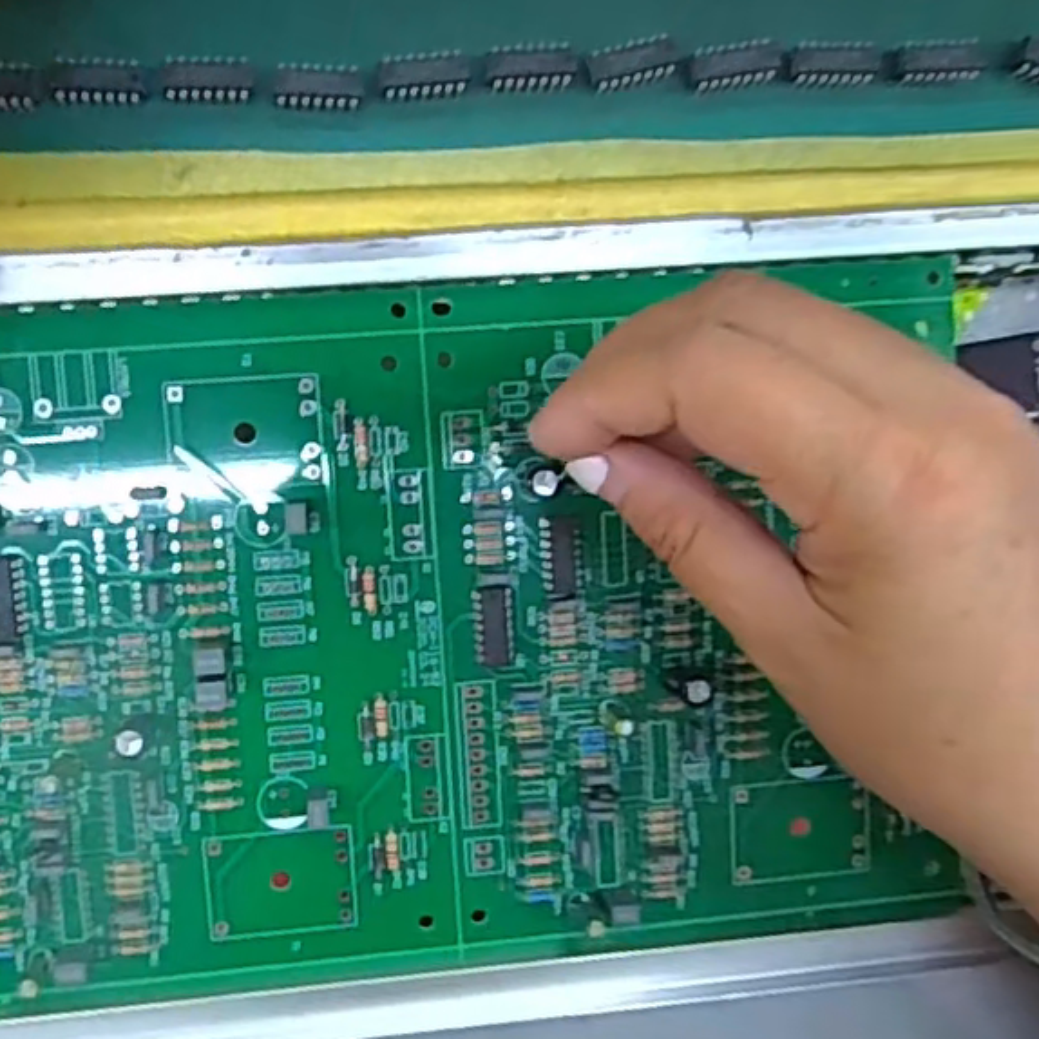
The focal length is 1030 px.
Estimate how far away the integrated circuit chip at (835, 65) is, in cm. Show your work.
Edge pixels: (788, 65), (882, 65)
True span ≈ 2.1 cm
Apparent span = 882 - 788 = 94 px
Distance from the camera = focal length · true span / apparent span = 1030 · 2.1 / 94 = 23.0 cm
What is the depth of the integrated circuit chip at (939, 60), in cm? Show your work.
Edge pixels: (893, 64), (985, 61)
True span ≈ 2.0 cm
Apparent span = √((985 - 893)² + (64 - 61)²) = 92 px
Distance from the camera = focal length · true span / apparent span = 1030 · 2.0 / 92 = 22.4 cm
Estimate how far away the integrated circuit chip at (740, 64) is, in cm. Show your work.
Edge pixels: (686, 72), (781, 59)
True span ≈ 2.1 cm
Apparent span = √((781 - 686)² + (72 - 59)²) = 96 px
Distance from the camera = focal length · true span / apparent span = 1030 · 2.1 / 96 = 22.5 cm
